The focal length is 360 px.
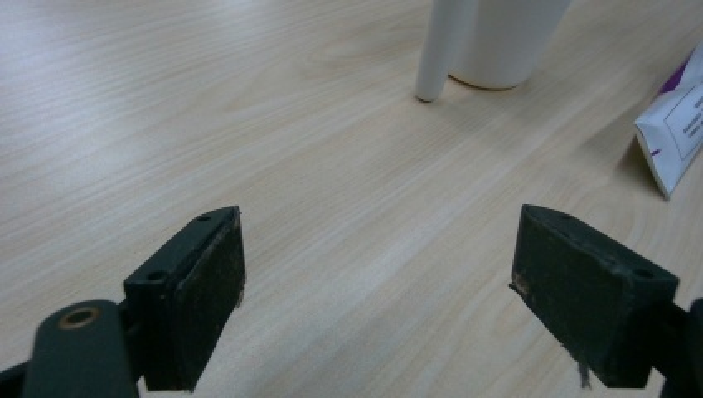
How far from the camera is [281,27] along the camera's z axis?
0.277 meters

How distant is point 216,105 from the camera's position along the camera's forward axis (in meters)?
0.209

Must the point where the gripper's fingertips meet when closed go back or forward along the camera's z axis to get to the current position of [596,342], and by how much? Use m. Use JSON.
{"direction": "back", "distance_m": 0.046}

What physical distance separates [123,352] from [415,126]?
188 mm

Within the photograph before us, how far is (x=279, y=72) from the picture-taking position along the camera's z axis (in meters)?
0.238

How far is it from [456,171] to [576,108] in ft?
0.390

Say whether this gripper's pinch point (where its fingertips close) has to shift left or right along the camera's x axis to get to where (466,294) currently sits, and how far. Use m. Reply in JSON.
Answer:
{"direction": "right", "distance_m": 0.037}

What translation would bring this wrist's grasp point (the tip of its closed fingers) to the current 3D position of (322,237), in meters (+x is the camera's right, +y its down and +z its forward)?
(-0.022, 0.009, 0.044)

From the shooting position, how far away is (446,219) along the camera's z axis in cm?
17.1

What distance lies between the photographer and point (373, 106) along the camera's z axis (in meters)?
0.223

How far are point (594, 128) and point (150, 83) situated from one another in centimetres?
28.0

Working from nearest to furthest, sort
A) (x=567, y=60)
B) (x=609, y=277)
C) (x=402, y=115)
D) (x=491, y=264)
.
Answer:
(x=609, y=277)
(x=491, y=264)
(x=402, y=115)
(x=567, y=60)

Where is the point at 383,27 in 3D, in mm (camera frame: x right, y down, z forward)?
(26, -141, 293)

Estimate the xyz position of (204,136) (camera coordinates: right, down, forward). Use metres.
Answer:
(-0.078, -0.033, 0.192)

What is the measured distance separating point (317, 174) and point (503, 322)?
106 millimetres

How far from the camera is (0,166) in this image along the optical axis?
166 mm

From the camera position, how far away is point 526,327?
0.459 ft

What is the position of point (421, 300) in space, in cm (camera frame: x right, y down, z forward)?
(2.8, 4.0, 14.3)

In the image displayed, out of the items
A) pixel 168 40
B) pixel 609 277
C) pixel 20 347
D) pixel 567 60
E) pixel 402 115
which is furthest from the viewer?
pixel 567 60

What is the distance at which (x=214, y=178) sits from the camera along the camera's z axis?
17.4 cm

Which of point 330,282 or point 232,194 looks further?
point 232,194

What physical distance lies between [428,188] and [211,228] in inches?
4.81

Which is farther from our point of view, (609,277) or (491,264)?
(491,264)

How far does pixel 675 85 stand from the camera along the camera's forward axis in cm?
24.8

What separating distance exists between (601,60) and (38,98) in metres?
0.396

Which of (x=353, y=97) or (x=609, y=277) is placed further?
(x=353, y=97)

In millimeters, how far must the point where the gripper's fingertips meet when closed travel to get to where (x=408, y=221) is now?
57
